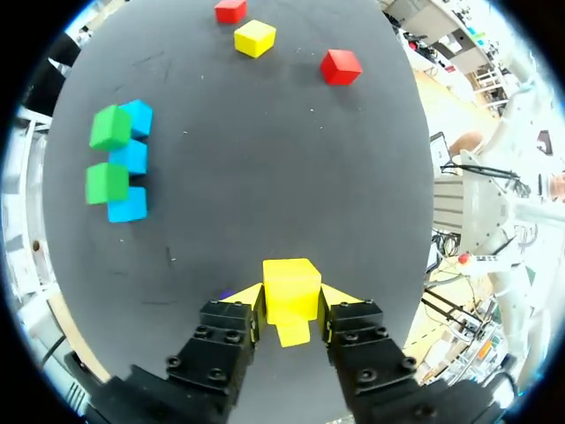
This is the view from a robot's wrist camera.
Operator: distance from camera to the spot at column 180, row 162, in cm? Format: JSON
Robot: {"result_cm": 14.6}
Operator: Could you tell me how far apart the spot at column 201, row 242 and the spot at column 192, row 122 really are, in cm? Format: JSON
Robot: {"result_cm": 11.6}
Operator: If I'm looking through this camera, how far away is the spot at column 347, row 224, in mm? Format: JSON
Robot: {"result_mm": 182}
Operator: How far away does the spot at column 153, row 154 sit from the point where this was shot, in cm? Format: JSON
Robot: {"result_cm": 13.9}
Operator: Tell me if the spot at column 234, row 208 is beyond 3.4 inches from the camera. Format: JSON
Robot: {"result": true}
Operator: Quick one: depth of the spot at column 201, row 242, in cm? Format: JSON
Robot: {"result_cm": 15.9}
